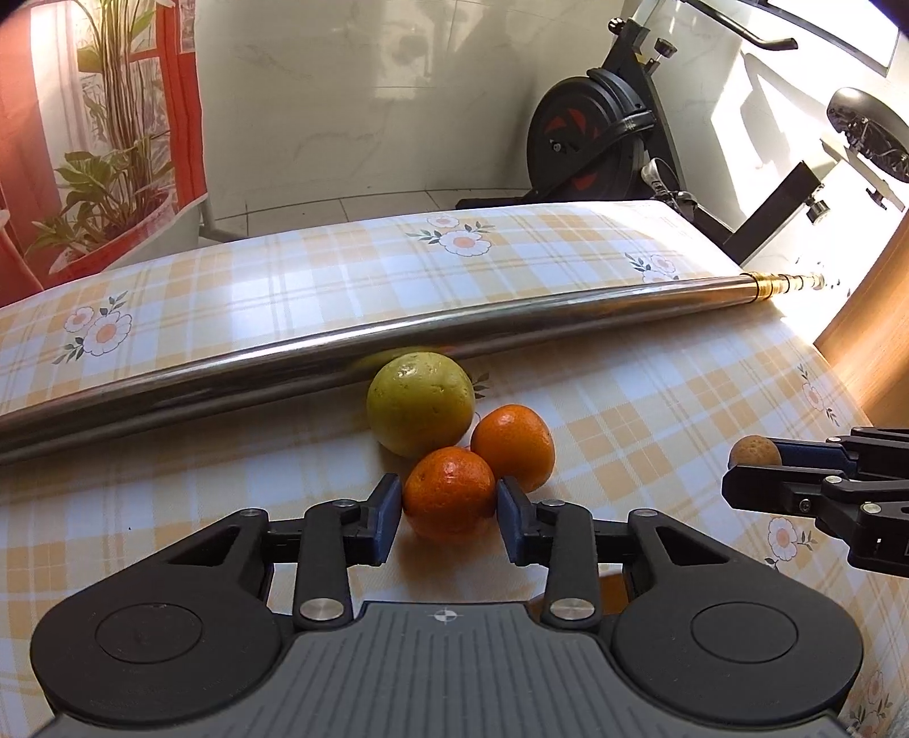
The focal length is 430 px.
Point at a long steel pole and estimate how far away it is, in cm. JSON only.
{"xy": [397, 340], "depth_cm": 20.0}
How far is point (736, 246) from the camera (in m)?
0.673
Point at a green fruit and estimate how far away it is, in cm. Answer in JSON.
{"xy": [420, 409], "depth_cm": 17.0}
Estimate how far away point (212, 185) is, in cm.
97.9
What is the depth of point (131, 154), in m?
0.568
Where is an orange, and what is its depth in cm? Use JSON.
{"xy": [514, 446], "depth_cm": 16.8}
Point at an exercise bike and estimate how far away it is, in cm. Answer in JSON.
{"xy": [597, 135], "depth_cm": 89.3}
